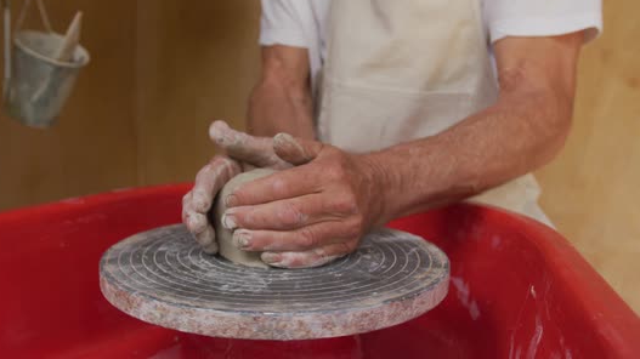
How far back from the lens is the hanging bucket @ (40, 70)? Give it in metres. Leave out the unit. 1.54
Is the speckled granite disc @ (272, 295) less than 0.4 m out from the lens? Nope.
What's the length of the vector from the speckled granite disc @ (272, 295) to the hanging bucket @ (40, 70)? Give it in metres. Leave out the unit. 0.74
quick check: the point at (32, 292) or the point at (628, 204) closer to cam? point at (32, 292)
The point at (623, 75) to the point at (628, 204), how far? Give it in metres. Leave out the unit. 0.20
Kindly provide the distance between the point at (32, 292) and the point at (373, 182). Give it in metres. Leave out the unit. 0.44
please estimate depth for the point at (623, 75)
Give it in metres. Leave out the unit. 1.57
